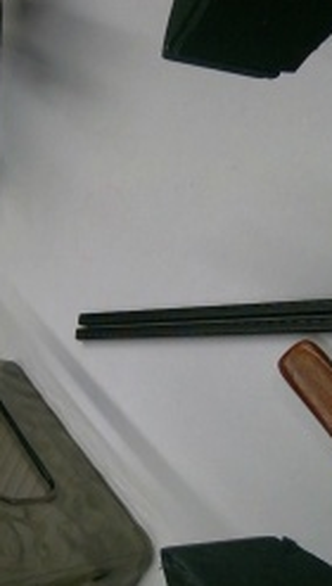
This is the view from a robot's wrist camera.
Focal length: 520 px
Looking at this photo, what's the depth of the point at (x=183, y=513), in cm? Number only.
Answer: 20.2
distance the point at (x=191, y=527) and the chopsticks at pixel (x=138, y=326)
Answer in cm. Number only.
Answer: 9.0
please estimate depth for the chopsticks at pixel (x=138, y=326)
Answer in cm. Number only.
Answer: 23.6
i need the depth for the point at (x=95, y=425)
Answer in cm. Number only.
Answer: 24.7
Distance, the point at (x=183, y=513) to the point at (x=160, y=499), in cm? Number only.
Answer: 1.4
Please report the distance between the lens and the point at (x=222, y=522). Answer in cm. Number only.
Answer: 19.0
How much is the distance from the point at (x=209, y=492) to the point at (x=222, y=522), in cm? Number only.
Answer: 1.2
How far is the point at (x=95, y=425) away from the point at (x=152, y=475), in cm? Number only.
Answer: 4.4
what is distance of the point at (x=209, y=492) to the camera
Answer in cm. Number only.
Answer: 19.6
